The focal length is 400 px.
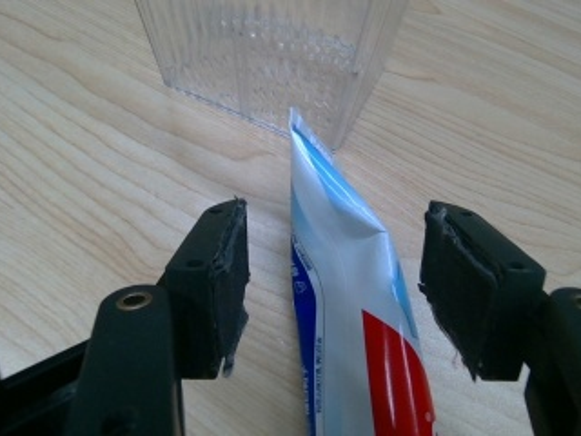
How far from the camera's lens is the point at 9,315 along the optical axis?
0.150 m

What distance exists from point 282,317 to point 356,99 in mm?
91

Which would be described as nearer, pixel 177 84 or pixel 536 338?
pixel 536 338

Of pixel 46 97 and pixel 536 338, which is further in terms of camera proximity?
pixel 46 97

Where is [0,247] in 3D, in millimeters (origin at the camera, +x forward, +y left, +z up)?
(162, 116, -12)

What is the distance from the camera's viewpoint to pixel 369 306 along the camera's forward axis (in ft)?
0.389

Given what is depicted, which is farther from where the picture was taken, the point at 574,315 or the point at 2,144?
the point at 2,144

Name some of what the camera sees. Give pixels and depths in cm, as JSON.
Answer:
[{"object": "container", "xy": [271, 55], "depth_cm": 15.3}, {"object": "toothpaste tube", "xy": [347, 300], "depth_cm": 12.7}]

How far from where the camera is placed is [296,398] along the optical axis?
0.141 metres

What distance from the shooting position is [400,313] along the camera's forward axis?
0.376 feet

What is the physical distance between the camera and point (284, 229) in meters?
0.172

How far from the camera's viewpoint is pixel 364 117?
204mm

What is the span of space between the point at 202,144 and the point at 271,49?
60 millimetres

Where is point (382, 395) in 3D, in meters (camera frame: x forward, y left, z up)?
(0.107, -0.025, -0.049)

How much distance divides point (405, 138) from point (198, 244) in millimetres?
147

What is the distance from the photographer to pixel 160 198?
0.175m

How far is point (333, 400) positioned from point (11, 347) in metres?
0.116

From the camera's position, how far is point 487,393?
14.5 centimetres
